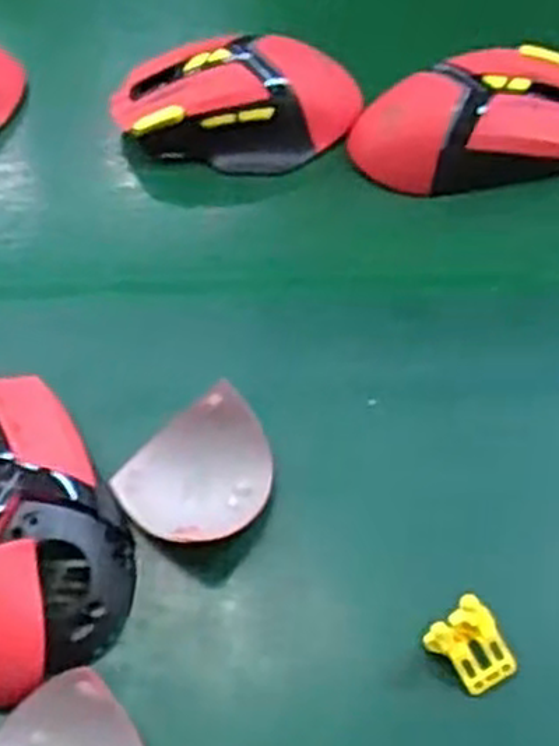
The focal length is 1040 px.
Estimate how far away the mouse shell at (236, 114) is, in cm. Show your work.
Edges: (109, 104), (363, 104)
Actual size: about 12.6 cm
Size in the image = 363 - 109 = 254 px
Distance = focal length * actual size / size in the image = 1040 * 12.6 / 254 = 51.6 cm
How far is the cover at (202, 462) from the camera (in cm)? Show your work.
Edges: (138, 527), (259, 419)
Actual size: about 6.2 cm
Size in the image = sqrt((259 - 138)^2 + (527 - 419)^2) = 162 px
Distance = focal length * actual size / size in the image = 1040 * 6.2 / 162 = 39.8 cm
